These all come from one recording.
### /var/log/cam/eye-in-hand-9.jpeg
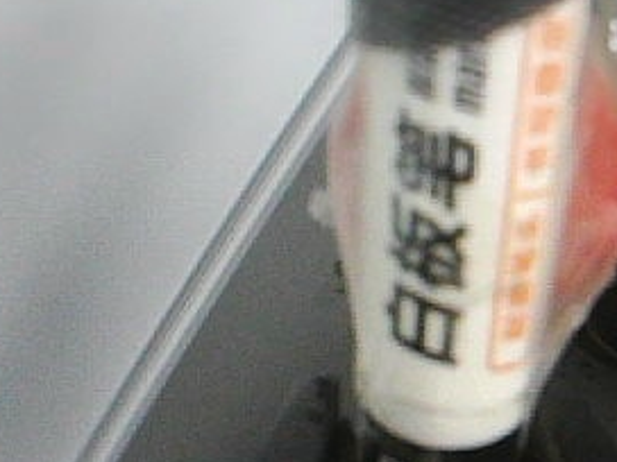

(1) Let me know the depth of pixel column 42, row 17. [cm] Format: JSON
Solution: {"value_cm": 25.2}
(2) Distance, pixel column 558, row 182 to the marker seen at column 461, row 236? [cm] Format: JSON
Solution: {"value_cm": 0.9}
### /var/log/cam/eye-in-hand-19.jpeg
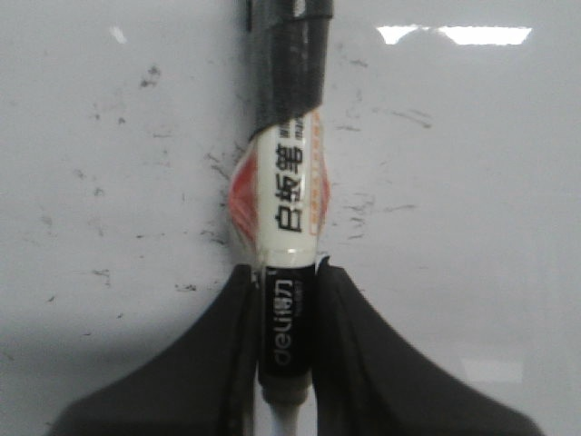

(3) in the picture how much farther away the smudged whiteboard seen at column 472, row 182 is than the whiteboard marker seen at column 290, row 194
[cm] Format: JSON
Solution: {"value_cm": 2.6}
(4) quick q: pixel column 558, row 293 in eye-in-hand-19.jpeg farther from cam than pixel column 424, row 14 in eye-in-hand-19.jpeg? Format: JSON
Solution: {"value": true}
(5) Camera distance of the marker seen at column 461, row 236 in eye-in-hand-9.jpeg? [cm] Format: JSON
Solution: {"value_cm": 8.2}
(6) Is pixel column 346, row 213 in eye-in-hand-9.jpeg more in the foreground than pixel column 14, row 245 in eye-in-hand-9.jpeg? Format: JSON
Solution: {"value": true}
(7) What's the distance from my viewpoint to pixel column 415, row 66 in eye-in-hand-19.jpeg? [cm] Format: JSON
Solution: {"value_cm": 12.3}
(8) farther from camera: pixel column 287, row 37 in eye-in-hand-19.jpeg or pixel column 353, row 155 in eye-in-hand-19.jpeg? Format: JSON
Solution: {"value": "pixel column 353, row 155 in eye-in-hand-19.jpeg"}
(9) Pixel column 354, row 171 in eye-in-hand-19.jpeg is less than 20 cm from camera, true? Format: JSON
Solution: {"value": true}
